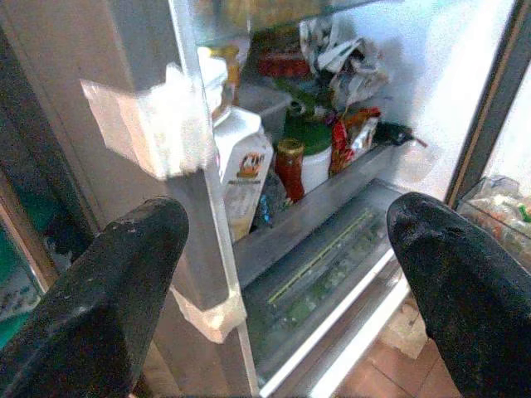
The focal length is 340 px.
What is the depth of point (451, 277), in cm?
7.0
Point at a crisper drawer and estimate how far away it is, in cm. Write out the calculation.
Location: (295, 302)
Opposite edges: (287, 253), (348, 308)
Apparent size = sqrt((348 - 287)^2 + (308 - 253)^2) = 82 px
Physical size: about 12.9 cm
Distance from the camera = focal length * physical size / apparent size = 340 * 12.9 / 82 = 53.5 cm
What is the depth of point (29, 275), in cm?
31.4
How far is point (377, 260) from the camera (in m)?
0.564
